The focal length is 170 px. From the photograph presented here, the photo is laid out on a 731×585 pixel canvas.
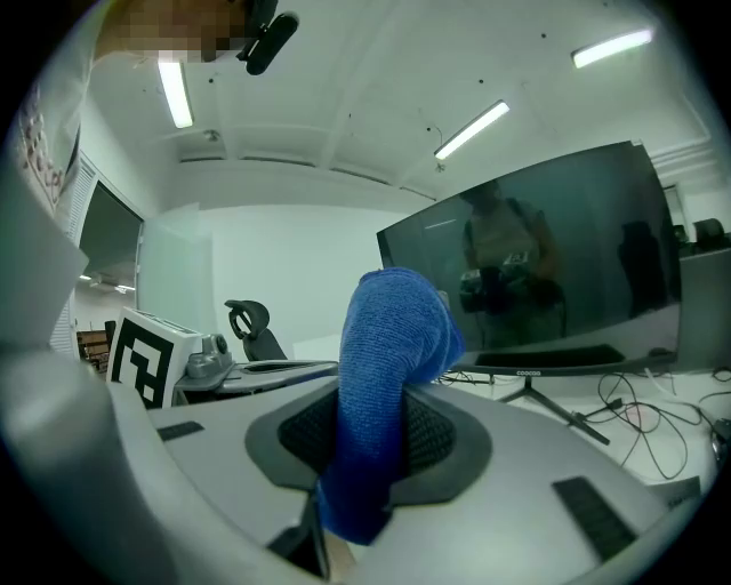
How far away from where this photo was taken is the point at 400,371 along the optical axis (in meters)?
0.083

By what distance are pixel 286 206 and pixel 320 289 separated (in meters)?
1.266

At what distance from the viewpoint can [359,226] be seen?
2531mm

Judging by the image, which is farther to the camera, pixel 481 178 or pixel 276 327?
pixel 481 178

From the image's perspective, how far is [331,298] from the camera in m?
2.160

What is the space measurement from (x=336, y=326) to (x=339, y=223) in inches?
57.38

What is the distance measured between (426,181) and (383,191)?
112.3 cm

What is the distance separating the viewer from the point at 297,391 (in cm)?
7.4

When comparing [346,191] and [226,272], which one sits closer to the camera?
[226,272]

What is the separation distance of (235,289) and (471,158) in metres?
4.292

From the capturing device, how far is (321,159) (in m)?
2.287

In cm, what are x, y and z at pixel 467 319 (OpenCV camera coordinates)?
(19.5, 5.3, 31.3)

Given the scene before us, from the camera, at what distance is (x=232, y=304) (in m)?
0.541

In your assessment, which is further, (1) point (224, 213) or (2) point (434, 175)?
(2) point (434, 175)

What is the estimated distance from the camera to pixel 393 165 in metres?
2.757

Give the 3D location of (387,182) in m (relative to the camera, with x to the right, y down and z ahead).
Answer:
(0.365, -2.135, 3.010)

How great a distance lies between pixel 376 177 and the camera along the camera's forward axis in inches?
114.18
